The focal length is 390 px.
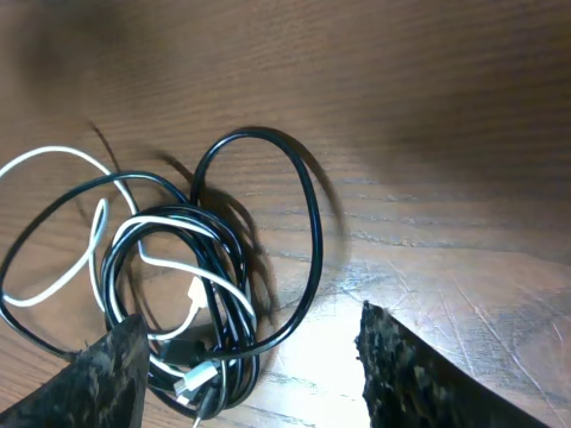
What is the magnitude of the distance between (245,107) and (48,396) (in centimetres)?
16.8

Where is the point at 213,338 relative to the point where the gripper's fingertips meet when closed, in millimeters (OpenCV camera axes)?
(-30, 36, 121)

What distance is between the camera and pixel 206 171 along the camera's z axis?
0.698ft

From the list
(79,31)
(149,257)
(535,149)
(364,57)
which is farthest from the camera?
(79,31)

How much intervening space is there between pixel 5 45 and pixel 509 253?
365 millimetres

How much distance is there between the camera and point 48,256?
10.68 inches

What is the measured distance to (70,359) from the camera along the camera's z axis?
0.261 metres

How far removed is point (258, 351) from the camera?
0.184 m

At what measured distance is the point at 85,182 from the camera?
0.247m

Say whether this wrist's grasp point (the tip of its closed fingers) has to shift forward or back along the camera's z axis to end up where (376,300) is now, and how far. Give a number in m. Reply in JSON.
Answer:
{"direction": "forward", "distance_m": 0.086}

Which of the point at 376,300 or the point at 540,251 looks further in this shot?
the point at 376,300

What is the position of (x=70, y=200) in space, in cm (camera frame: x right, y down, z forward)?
(-15.2, -1.0, 25.8)

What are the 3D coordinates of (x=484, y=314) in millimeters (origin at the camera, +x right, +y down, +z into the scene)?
(80, 41, 165)

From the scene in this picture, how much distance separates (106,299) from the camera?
223 millimetres

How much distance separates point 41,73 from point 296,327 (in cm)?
25.7

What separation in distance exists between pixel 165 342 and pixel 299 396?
8.4 centimetres

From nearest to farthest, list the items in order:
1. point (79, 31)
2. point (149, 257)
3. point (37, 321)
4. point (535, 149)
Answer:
point (535, 149)
point (149, 257)
point (79, 31)
point (37, 321)

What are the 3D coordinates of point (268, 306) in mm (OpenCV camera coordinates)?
(-10, 48, 202)

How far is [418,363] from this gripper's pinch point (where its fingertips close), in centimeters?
4.2

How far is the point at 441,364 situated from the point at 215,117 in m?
0.174

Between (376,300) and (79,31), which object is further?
(79,31)

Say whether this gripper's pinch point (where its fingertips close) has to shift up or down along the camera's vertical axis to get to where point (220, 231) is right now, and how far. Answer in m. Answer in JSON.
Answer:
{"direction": "up", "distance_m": 0.025}

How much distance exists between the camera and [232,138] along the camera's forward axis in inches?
7.98

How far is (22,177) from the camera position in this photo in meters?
0.280

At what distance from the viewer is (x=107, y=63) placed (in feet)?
0.786

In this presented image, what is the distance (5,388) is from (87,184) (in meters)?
0.208

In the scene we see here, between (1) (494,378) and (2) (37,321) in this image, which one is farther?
(2) (37,321)
